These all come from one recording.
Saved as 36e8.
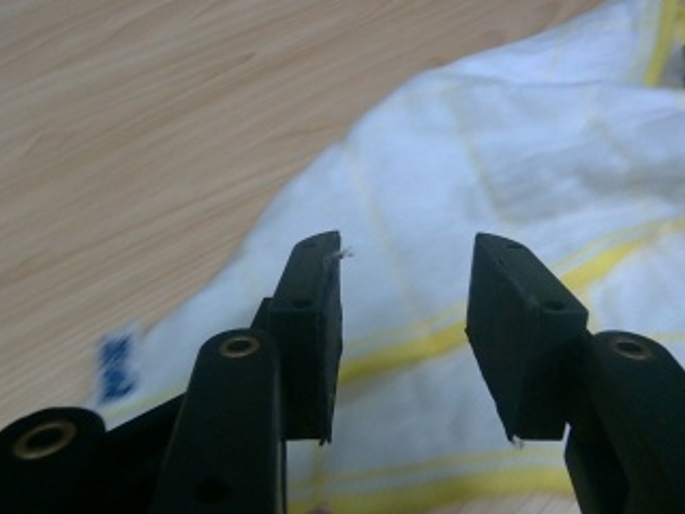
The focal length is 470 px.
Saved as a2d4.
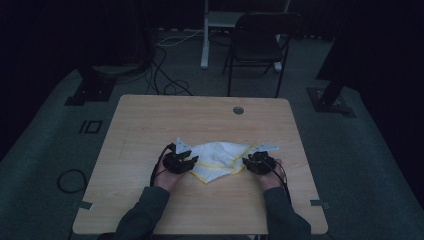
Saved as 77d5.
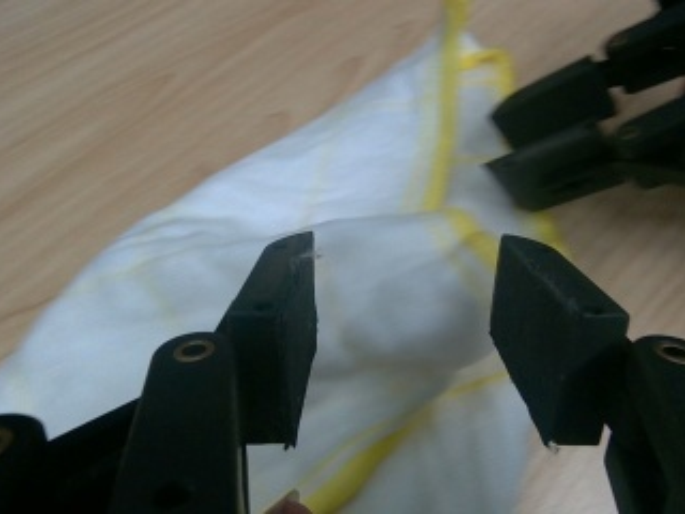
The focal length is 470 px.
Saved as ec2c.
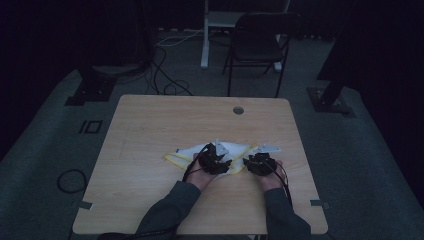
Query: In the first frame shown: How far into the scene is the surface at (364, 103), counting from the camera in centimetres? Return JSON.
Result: {"answer_cm": 21.6}
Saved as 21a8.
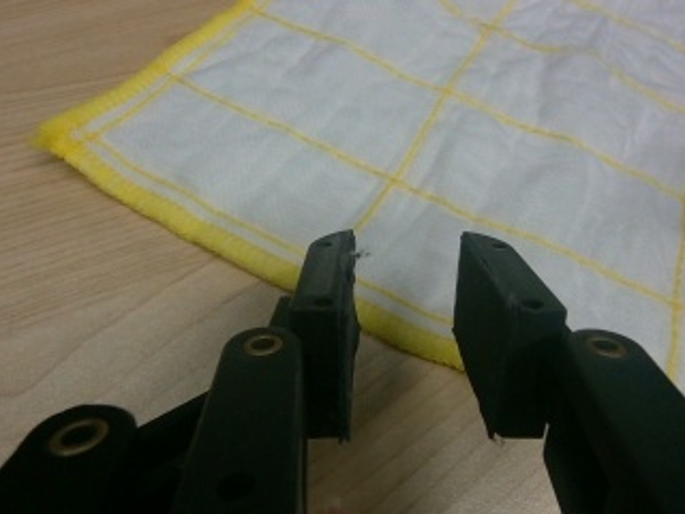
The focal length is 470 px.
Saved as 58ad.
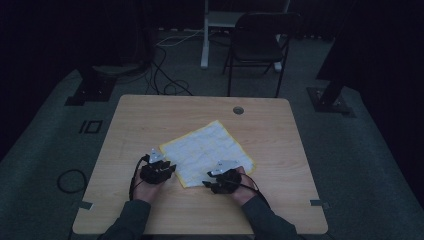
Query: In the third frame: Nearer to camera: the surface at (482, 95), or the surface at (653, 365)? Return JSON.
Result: {"answer": "surface at (653, 365)"}
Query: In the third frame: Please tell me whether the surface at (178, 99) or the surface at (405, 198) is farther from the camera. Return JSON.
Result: {"answer": "surface at (178, 99)"}
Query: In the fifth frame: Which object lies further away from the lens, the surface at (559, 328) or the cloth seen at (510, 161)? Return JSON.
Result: {"answer": "cloth seen at (510, 161)"}
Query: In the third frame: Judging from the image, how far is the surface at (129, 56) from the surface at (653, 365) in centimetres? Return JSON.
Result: {"answer_cm": 26.1}
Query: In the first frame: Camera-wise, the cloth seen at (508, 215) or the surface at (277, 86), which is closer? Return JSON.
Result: {"answer": "cloth seen at (508, 215)"}
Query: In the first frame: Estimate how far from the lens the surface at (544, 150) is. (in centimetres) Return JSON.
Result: {"answer_cm": 16.7}
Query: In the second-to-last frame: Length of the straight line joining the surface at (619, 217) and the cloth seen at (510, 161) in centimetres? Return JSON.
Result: {"answer_cm": 4.0}
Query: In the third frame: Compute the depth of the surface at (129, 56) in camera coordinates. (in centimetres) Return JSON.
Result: {"answer_cm": 24.0}
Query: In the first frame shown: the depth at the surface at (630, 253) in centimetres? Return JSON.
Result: {"answer_cm": 16.9}
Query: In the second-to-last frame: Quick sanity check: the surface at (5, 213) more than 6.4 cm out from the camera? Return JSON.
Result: {"answer": true}
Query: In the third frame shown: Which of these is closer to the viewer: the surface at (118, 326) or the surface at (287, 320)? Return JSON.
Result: {"answer": "surface at (287, 320)"}
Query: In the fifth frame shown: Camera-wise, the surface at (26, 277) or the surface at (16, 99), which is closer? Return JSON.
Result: {"answer": "surface at (26, 277)"}
